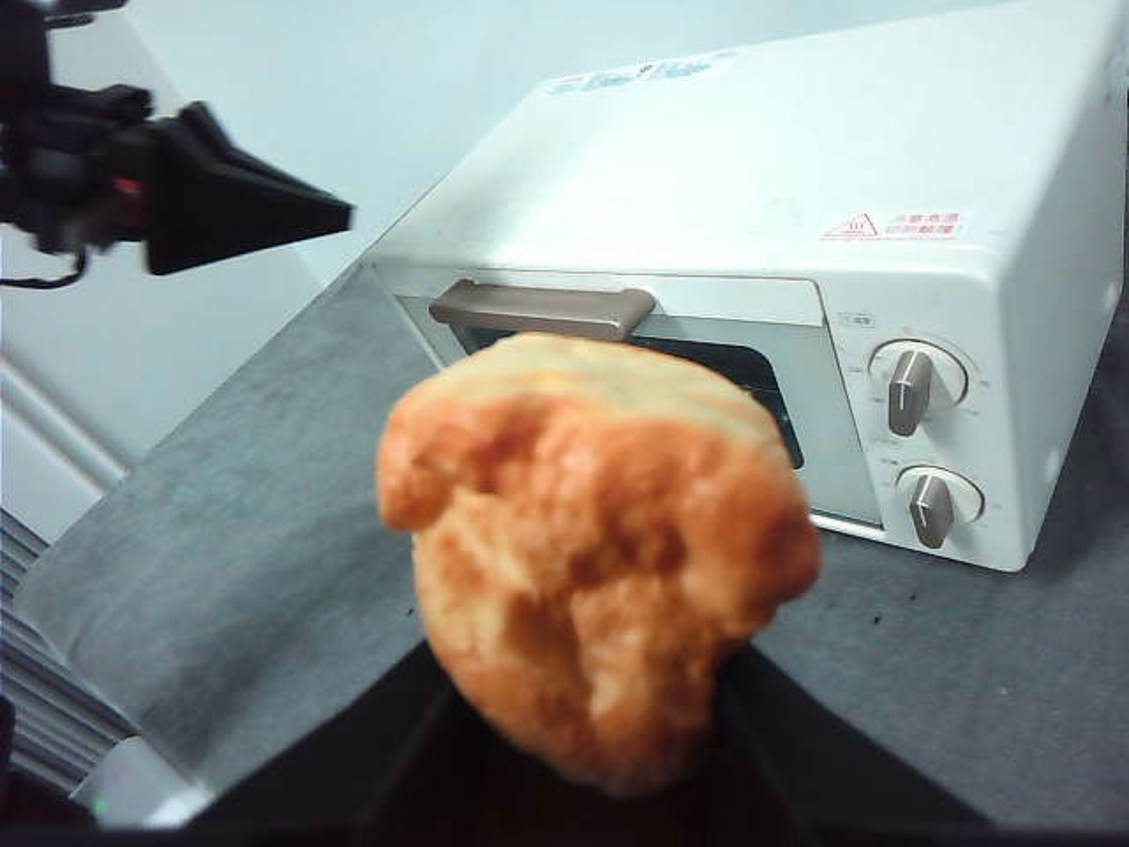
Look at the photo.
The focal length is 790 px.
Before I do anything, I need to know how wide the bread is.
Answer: 0.044 meters, roughly.
